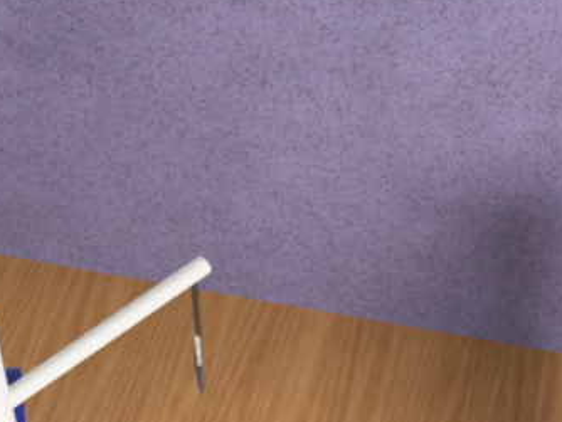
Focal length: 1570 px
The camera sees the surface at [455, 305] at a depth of 4.4ft.
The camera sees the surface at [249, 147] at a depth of 4.1ft.
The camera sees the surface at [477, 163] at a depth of 4.0ft.
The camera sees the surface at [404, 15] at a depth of 3.7ft.
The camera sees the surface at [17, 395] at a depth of 2.7ft.
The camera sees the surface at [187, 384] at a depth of 4.4ft.
